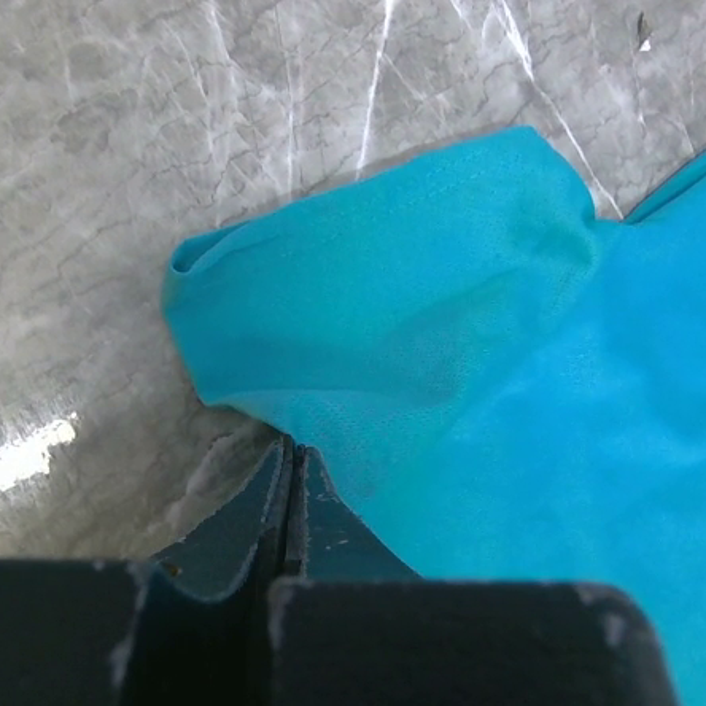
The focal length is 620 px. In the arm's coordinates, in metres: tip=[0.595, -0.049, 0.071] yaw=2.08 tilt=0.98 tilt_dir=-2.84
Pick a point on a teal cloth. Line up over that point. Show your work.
Teal cloth: pixel (544, 390)
Where the gripper would land: (257, 450)
Error right in the image ~ 0.105 m
Error up in the image ~ 0.023 m
Image right, in the arm's axes = (cos(yaw), sin(yaw)) = (cos(2.08), sin(2.08)) = (-0.487, 0.873)
Image up, in the arm's axes = (-sin(yaw), cos(yaw)) = (-0.873, -0.487)
Move = error right * image right + error up * image up = 0.105 * (-0.487, 0.873) + 0.023 * (-0.873, -0.487) = (-0.071, 0.080) m
Target = tip + move = (0.595, -0.049) + (-0.071, 0.080) = (0.524, 0.031) m
Length of the move = sqrt((-0.071)**2 + 0.080**2) = 0.107 m
Lined up already (within 0.02 m)? 0.107 >= 0.02, so no
